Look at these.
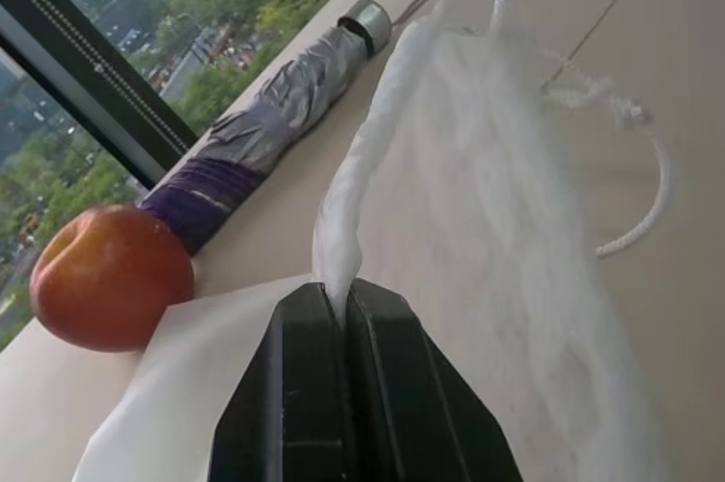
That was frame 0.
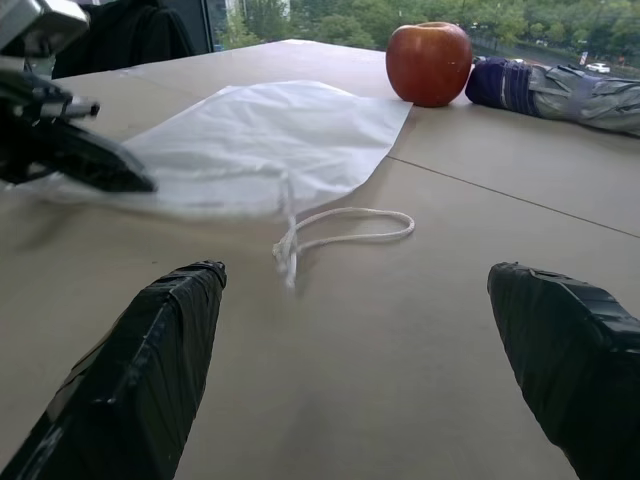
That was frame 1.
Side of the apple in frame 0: left.
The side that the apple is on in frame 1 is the right.
